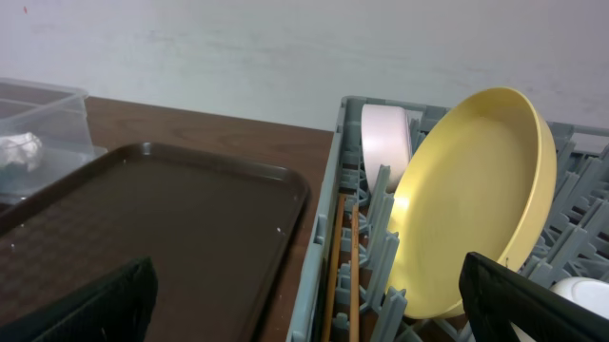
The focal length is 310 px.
Out of the spot at 206,296 and the spot at 392,109, which is closer in?
=> spot at 206,296
The spot at 160,213 closer than the spot at 549,295? Write 1 for yes and 0 for no.
=> 0
From where this photo was taken, how far away is the spot at 412,161, in cm?
=> 32.2
Can you tell me whether the spot at 45,227 or the spot at 264,21 is closer to the camera?
=> spot at 45,227
